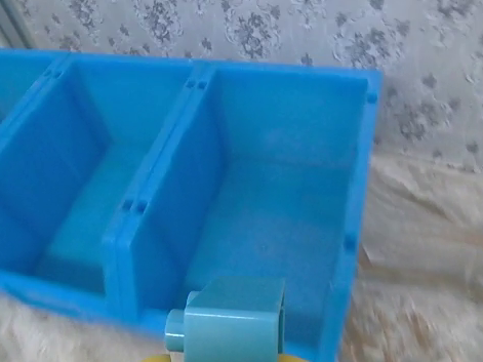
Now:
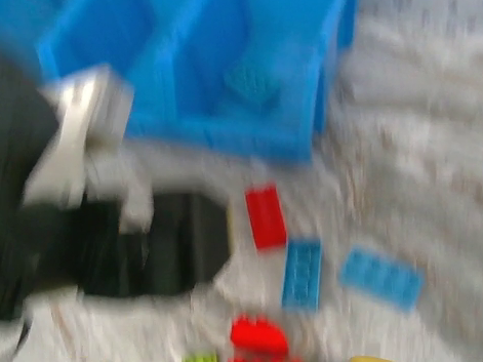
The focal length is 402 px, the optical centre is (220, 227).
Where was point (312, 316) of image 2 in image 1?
out of view
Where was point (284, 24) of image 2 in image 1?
[271, 157]
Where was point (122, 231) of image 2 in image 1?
moved
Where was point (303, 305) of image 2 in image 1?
out of view
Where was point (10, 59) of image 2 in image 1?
moved
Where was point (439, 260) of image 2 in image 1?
out of view
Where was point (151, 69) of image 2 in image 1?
[102, 206]
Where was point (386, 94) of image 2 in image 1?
[409, 261]
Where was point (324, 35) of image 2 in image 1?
[352, 224]
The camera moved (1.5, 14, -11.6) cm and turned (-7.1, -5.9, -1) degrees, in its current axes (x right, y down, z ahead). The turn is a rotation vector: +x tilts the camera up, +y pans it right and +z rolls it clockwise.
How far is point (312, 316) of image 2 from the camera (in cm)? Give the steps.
Same point in image 1: out of view, so can't triangulate
Estimated depth ≈ 35.5 cm
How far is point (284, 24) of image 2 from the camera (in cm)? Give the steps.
Same point in image 1: (271, 157)
Lens distortion: small
Without the rotation = (271, 157) rotated by (7.1, 5.9, 1) degrees = (318, 104)
Shift in y = 104 - 24 = 80 px
Pixels from centre = 104 - 227 = -123 px
Depth = (focal length * move down - pixels from centre * move ahead) / shift = (402 * 14 - (-123) * (-11.6)) / 80 = (5628 - 1426.8) / 80 = 4201.2 / 80 = 52.5 cm
